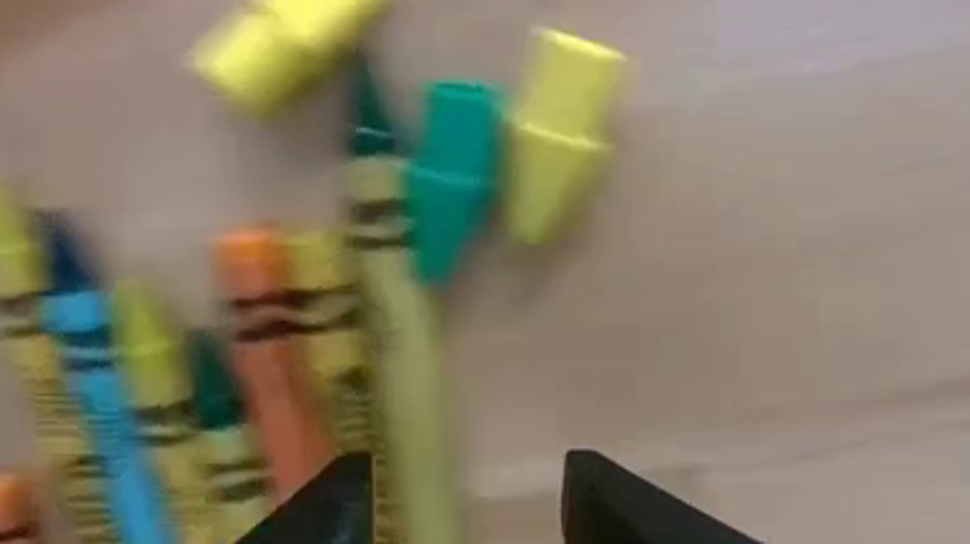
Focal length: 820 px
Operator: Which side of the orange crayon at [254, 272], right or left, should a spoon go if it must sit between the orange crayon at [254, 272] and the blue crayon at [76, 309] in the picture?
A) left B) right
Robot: A
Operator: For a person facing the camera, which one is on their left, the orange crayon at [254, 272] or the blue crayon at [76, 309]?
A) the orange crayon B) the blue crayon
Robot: A
